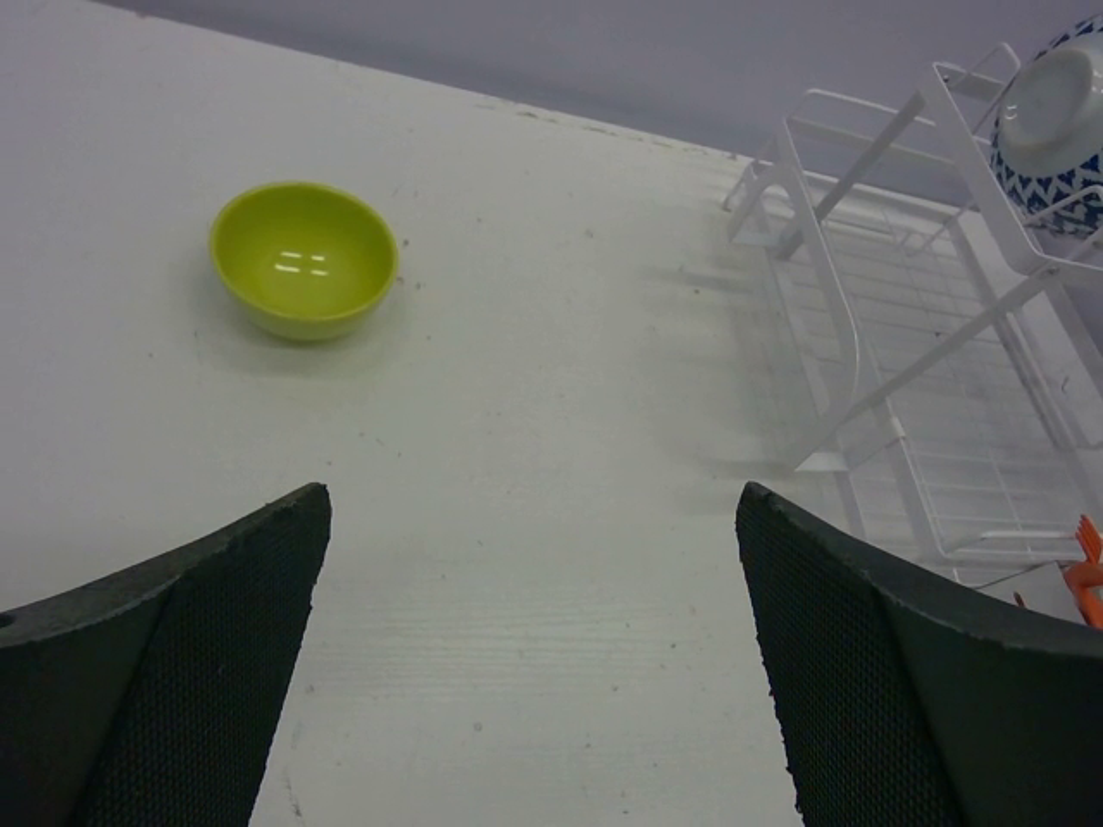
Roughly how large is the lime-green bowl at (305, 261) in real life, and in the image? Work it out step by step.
Real size ≈ 11.4 cm
Edge pixels: (249, 189), (363, 321)
Apparent size = √((363 - 249)² + (321 - 189)²) = 174 px
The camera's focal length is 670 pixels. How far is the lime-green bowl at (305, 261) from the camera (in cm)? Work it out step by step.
Depth = focal length · real size / apparent size = 670 · 11.4 / 174 = 43.9 cm
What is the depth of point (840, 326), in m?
0.486
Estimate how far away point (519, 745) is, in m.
0.372
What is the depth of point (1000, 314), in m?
0.371
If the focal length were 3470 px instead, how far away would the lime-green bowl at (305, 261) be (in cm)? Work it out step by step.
Depth = focal length · real size / apparent size = 3470 · 11.4 / 174 = 227.3 cm
